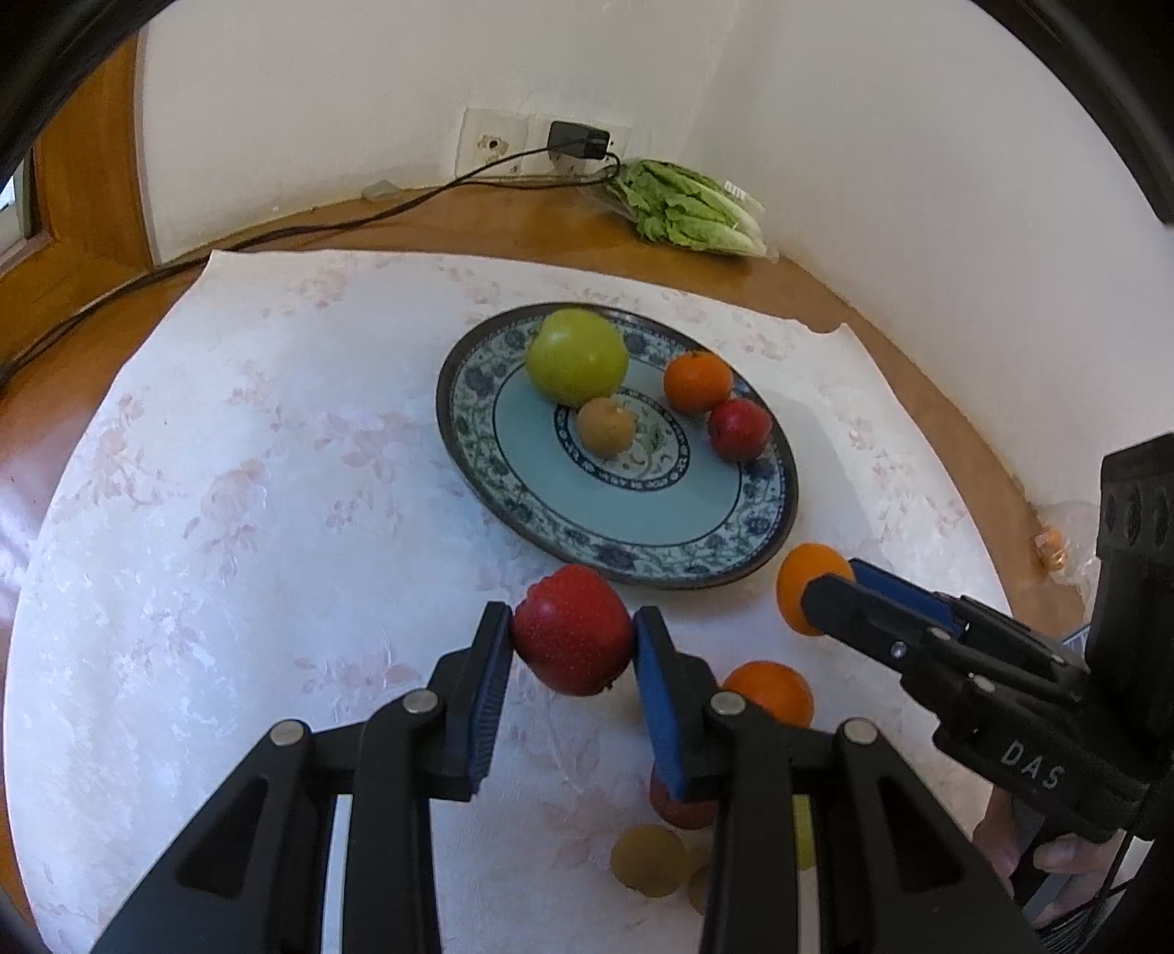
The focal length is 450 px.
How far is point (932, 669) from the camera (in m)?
0.084
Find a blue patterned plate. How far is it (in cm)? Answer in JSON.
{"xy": [624, 507], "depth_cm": 18.2}
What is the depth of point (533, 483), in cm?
17.6
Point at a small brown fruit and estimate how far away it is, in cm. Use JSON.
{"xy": [606, 426], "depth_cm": 17.8}
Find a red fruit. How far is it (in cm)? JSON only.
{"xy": [739, 430], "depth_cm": 19.7}
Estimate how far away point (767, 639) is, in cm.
16.8
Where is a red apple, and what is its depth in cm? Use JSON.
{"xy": [573, 632], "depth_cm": 10.2}
